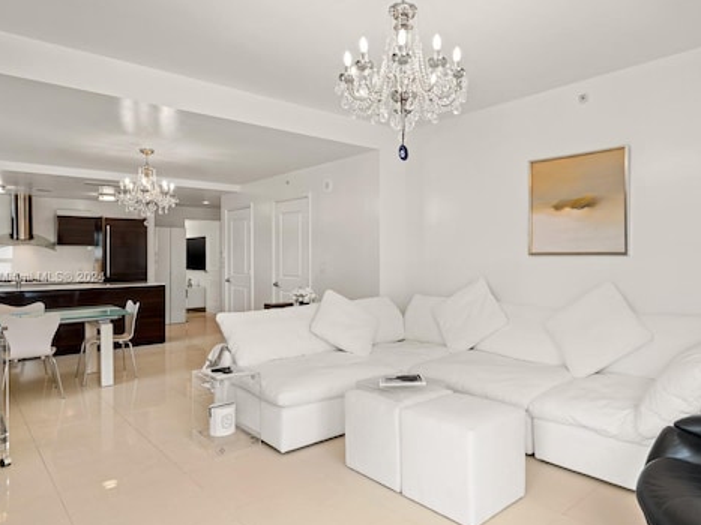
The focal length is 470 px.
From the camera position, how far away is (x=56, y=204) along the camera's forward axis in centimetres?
875

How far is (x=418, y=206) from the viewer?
5307mm

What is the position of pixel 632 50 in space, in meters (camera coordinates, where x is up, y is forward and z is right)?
(1.48, 3.17, 1.97)

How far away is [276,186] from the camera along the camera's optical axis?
7.03 meters

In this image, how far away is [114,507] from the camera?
253 cm

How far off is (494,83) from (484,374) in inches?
93.4

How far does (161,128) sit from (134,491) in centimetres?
320

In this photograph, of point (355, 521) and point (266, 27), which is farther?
point (266, 27)

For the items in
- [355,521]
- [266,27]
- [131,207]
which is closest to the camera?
[355,521]

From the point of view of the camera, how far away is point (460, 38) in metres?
3.07

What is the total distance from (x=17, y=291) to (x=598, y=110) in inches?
276

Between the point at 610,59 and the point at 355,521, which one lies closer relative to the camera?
the point at 355,521

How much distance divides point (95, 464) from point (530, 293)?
3.55 m

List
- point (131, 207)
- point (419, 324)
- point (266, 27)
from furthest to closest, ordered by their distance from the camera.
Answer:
1. point (131, 207)
2. point (419, 324)
3. point (266, 27)

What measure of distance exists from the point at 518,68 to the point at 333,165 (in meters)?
2.78

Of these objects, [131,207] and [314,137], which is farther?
[131,207]

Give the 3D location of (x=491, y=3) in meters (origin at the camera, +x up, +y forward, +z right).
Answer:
(1.45, 2.64, 0.80)

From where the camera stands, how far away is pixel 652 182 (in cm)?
335

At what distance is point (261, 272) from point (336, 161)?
239cm

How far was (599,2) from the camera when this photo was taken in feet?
8.50

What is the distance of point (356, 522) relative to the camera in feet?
7.47

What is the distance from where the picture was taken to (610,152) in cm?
357

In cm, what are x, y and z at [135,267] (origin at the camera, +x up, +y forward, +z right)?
(-11, 883, -380)
